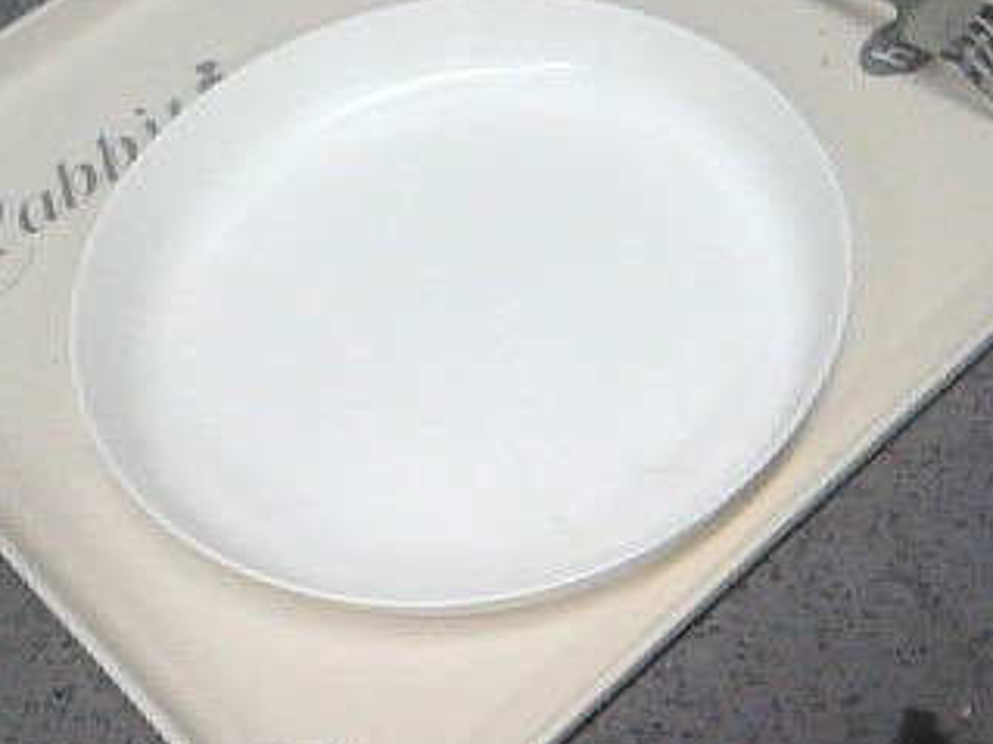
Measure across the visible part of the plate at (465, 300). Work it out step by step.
Physical span ≈ 18.2 cm
Edge pixels: (73, 326), (847, 280)
Span in the image = √((847 - 73)² + (326 - 280)²) = 775 px
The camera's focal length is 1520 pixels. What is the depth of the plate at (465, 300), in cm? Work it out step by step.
Depth = focal length · physical span / span in the image = 1520 · 18.2 / 775 = 35.7 cm
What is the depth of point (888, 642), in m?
0.32
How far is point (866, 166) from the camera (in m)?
0.39
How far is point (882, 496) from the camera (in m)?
0.34
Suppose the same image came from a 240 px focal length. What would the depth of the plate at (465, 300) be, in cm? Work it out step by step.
Depth = focal length · physical span / span in the image = 240 · 18.2 / 775 = 5.6 cm
